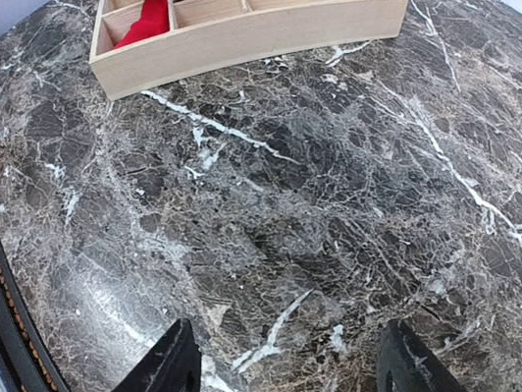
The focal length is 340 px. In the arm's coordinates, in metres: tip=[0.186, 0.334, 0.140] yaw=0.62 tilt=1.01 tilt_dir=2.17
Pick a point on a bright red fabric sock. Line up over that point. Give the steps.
Bright red fabric sock: pixel (153, 23)
Spot straight below the gripper: (282, 333)
Error right in the image ≈ -0.124 m
Error up in the image ≈ 0.257 m
Image right, in the arm's axes = (cos(yaw), sin(yaw)) = (cos(0.62), sin(0.62)) = (0.814, 0.581)
Image up, in the arm's axes = (-sin(yaw), cos(yaw)) = (-0.581, 0.814)
Move = error right * image right + error up * image up = -0.124 * (0.814, 0.581) + 0.257 * (-0.581, 0.814) = (-0.250, 0.137) m
Goal = tip + move = (0.186, 0.334) + (-0.250, 0.137) = (-0.064, 0.471) m
Distance to move = sqrt((-0.250)^2 + 0.137^2) = 0.285 m
Lined up before moving (within 0.02 m)? 0.285 >= 0.02, so no
